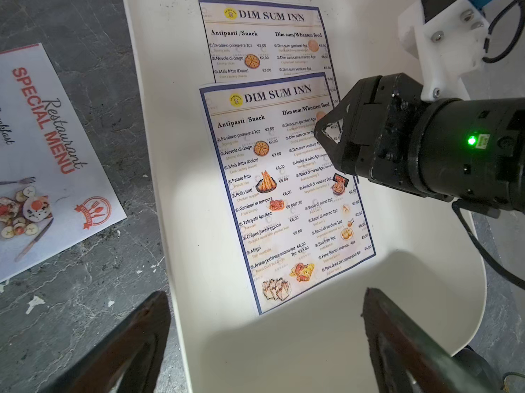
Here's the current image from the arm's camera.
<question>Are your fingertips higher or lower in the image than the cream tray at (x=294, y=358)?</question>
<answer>The fingertips are higher in the image.</answer>
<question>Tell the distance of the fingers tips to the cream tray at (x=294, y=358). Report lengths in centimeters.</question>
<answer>Distance is 13.3 cm.</answer>
